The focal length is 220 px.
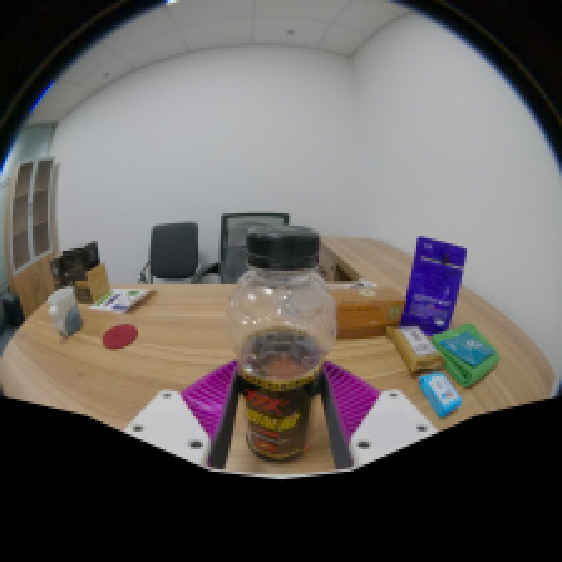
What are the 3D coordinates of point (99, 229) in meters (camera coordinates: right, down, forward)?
(-1.753, -0.480, 1.482)

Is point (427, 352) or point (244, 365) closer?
point (244, 365)

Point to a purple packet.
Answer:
(435, 282)

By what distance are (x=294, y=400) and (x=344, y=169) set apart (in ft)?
5.92

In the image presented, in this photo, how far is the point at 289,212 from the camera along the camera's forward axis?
5.451 ft

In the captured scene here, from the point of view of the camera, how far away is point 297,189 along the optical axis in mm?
1602

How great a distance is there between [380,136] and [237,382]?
1.68 m

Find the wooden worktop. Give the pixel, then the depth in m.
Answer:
[151,352], 0.325 m

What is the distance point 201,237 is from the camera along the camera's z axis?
1662mm

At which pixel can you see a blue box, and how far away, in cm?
(440, 395), 21.5 cm

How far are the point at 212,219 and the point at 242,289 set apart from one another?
166.3cm

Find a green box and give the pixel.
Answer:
[467, 357]

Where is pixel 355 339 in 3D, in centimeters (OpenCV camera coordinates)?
(13.9, 11.5, 39.3)

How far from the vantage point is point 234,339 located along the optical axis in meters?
0.12

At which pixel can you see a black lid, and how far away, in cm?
(279, 249), 10.7 cm

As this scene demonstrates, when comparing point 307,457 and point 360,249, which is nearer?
point 307,457

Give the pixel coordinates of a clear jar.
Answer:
(282,344)

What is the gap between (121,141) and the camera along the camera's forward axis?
1.22 metres

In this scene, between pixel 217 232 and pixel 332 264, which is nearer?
pixel 332 264

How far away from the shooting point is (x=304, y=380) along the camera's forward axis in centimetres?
12.6

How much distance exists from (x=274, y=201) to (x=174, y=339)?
4.757 feet

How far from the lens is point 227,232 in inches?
51.16

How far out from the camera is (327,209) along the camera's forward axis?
5.493 feet
